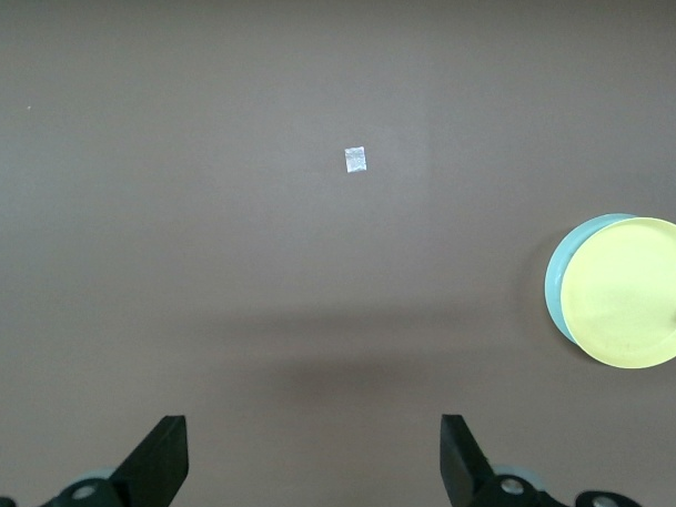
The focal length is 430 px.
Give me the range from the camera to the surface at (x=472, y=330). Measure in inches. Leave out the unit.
21.7
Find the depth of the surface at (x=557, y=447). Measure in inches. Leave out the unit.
22.0
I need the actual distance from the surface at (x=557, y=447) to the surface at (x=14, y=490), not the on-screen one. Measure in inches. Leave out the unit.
29.0
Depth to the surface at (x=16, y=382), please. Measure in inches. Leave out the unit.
22.5
